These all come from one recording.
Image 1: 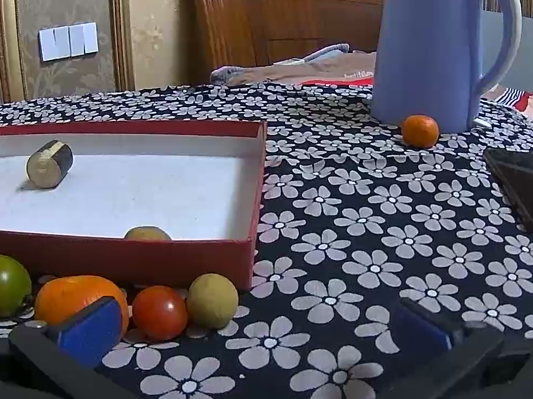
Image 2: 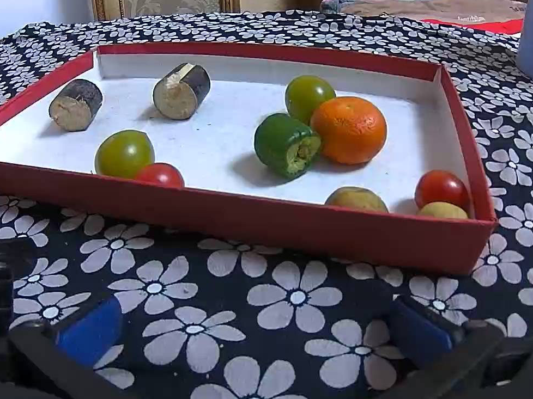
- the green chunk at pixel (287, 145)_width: 3.6 cm
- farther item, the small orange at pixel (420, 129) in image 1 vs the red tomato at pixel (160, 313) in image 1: the small orange
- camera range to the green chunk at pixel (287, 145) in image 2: 21.1 cm
